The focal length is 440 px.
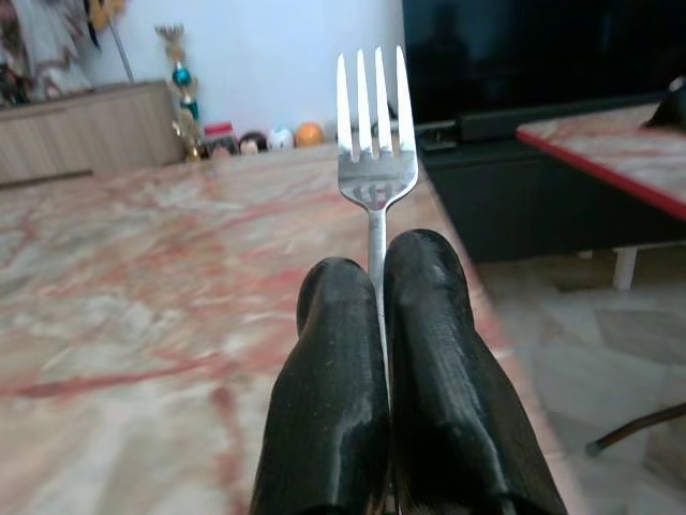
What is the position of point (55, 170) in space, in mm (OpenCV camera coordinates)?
(-690, -211, 1030)

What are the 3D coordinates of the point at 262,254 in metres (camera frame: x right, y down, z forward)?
(-0.084, -0.004, 0.446)

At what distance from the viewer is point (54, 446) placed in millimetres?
244

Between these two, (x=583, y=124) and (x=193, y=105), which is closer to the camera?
(x=583, y=124)

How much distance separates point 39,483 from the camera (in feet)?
0.73

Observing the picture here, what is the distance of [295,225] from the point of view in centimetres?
51.4

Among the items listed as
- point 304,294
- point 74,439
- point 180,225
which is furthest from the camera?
point 180,225

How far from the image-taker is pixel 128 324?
0.35m

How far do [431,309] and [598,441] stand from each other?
3.522 ft

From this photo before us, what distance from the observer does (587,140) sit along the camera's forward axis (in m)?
0.72

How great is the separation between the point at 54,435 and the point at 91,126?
996 millimetres

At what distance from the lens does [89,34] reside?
1342 mm

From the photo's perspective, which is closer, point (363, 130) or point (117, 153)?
point (363, 130)

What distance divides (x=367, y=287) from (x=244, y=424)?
185 mm

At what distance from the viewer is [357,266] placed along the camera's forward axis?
9.8 cm

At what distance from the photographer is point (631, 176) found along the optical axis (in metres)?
0.54

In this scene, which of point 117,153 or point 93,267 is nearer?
point 93,267

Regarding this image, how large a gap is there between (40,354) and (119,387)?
3.67 inches

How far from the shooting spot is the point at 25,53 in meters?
1.26

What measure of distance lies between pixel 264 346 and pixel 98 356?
125mm

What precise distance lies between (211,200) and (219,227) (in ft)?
0.42

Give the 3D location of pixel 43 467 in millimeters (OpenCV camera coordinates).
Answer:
(-160, 111, 231)

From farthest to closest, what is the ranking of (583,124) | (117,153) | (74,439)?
(117,153) → (583,124) → (74,439)
